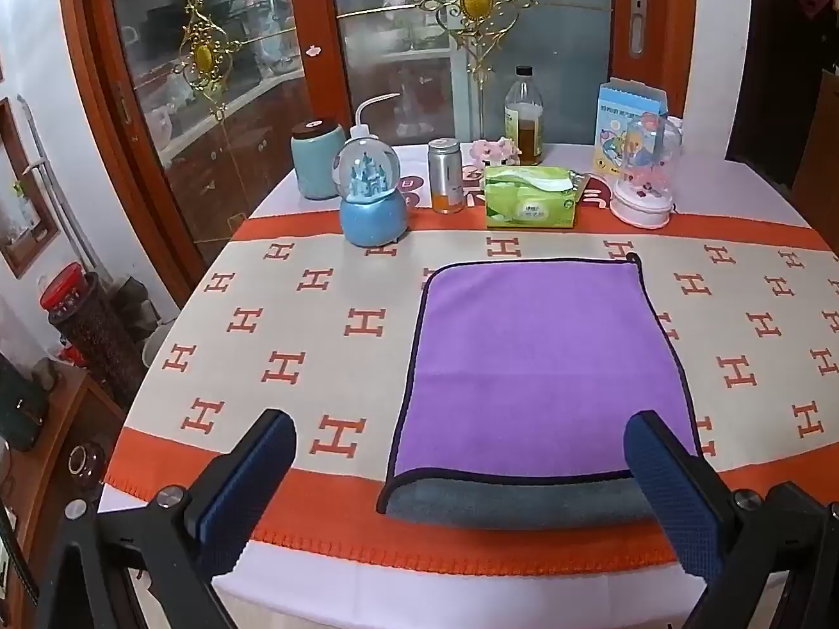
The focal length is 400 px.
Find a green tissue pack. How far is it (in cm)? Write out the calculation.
Pixel: (523, 196)
Opposite edges: (485, 196), (579, 198)
Apparent span = sqrt((579 - 485)**2 + (198 - 196)**2) = 94 px
Physical span ~ 13.8 cm
Depth = focal length * physical span / apparent span = 400 * 13.8 / 94 = 58.7 cm
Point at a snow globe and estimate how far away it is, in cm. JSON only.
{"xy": [641, 196], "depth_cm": 56.5}
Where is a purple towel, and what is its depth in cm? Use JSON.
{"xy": [534, 360], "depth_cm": 40.4}
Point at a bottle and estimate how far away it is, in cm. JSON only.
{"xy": [523, 103], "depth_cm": 66.7}
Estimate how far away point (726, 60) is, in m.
0.638
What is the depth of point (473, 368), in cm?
40.0
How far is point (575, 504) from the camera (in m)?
0.284
